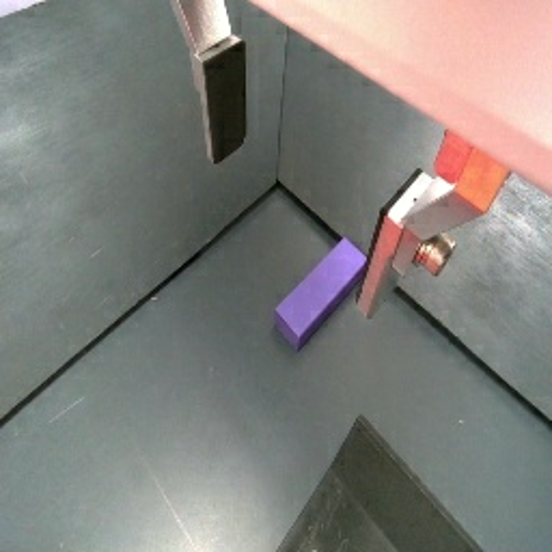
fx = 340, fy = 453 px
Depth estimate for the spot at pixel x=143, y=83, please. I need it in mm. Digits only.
323
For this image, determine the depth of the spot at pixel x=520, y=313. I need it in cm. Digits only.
28.6
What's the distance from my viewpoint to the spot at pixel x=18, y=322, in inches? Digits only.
11.0
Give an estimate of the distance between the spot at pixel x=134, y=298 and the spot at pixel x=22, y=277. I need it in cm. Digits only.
9.1
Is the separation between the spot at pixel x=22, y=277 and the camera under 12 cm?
no
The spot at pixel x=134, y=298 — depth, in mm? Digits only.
327
